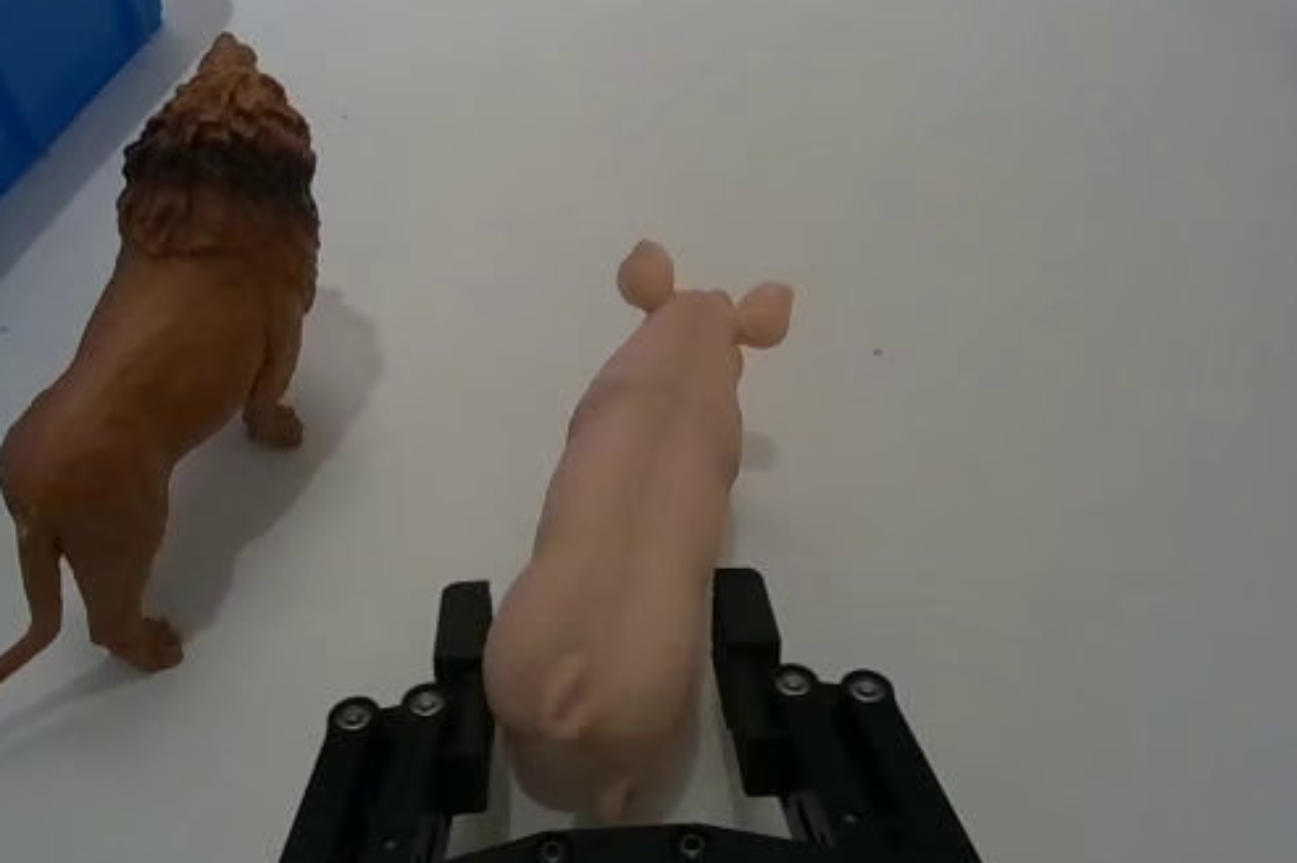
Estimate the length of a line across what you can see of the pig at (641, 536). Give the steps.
Actual size ~ 2.8 cm
Edges: (542, 508), (716, 558)
Size in pixels = sqrt((716 - 542)**2 + (558 - 508)**2) = 181 px
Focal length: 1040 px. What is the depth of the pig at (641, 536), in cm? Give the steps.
Depth = focal length * actual size / size in pixels = 1040 * 2.8 / 181 = 16.1 cm
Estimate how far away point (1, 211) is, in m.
0.235
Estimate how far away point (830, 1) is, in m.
0.313
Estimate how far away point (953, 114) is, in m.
0.285
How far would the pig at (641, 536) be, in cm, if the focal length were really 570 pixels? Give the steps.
Depth = focal length * actual size / size in pixels = 570 * 2.8 / 181 = 8.8 cm
